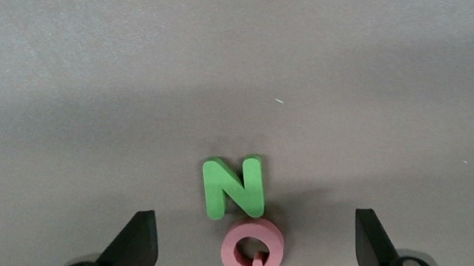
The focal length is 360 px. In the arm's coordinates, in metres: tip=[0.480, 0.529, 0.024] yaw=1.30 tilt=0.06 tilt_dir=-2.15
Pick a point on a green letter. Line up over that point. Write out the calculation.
Green letter: at (220, 181)
Going straight down, the gripper lands at: (260, 198)
Offset right in the image ~ -0.021 m
Offset up in the image ~ 0.009 m
Image right, in the arm's axes = (cos(yaw), sin(yaw)) = (cos(1.30), sin(1.30)) = (0.267, 0.964)
Image up, in the arm's axes = (-sin(yaw), cos(yaw)) = (-0.964, 0.267)
Move = offset right * image right + offset up * image up = -0.021 * (0.267, 0.964) + 0.009 * (-0.964, 0.267) = (-0.014, -0.018) m
Target = tip + move = (0.480, 0.529) + (-0.014, -0.018) = (0.466, 0.511) m
Distance to move = sqrt((-0.014)**2 + (-0.018)**2) = 0.023 m
Already lined up (within 0.02 m)? 0.023 >= 0.02, so no
